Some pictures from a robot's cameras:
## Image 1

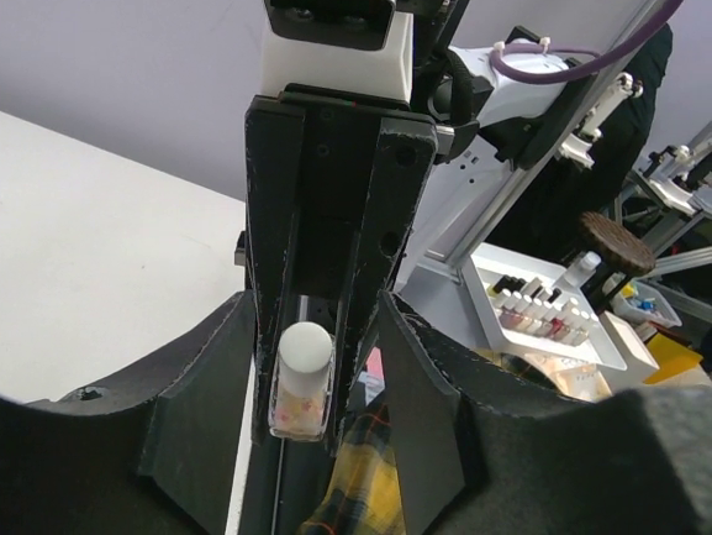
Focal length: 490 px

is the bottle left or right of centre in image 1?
right
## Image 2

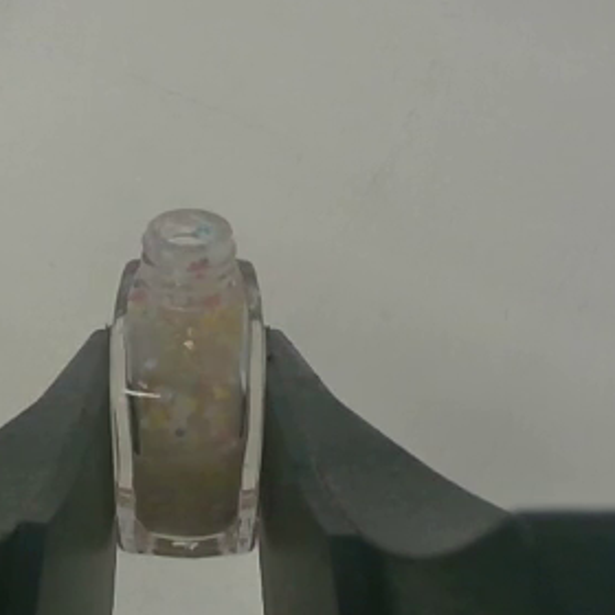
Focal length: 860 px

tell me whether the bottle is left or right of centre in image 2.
left
